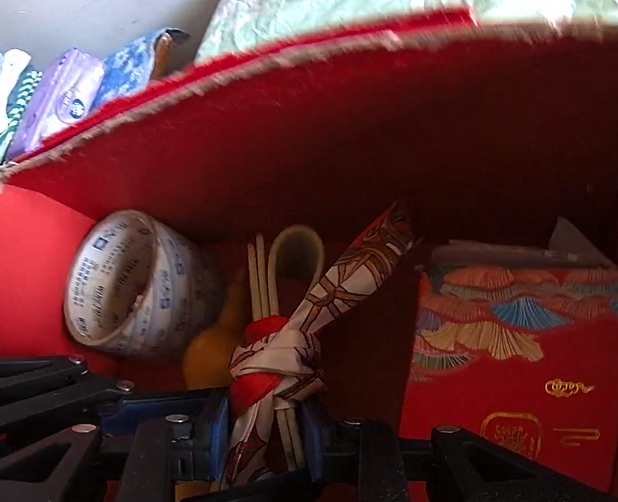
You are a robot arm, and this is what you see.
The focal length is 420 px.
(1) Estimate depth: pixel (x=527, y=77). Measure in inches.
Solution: 3.6
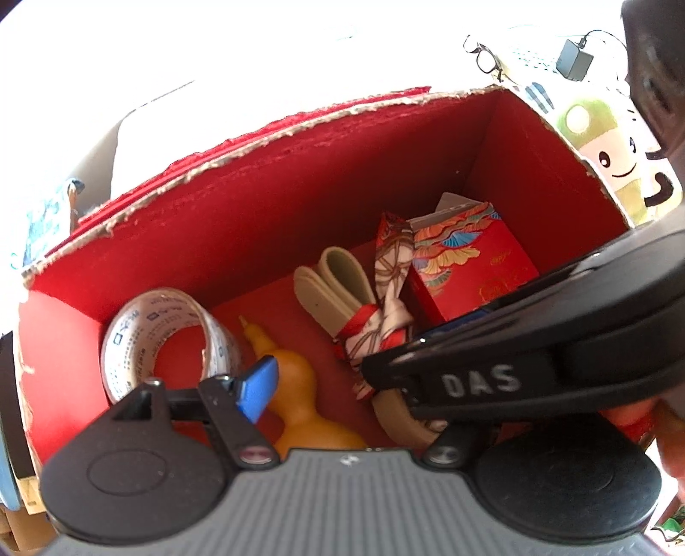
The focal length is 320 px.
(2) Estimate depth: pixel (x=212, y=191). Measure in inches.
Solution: 5.1
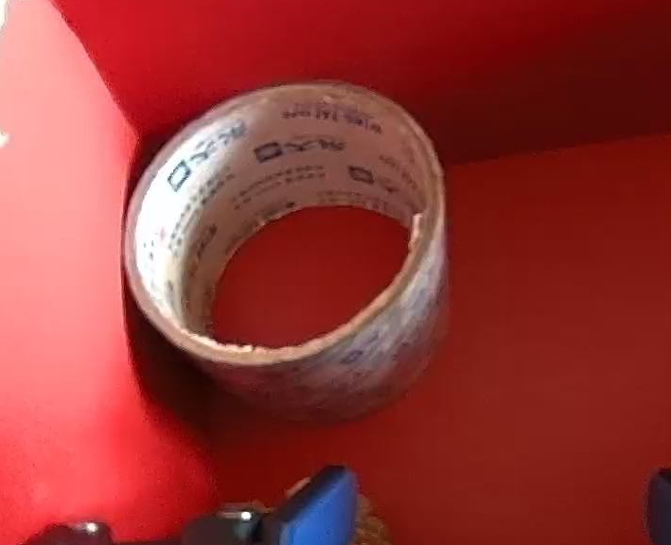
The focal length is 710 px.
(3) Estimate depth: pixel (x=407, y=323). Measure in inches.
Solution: 6.8
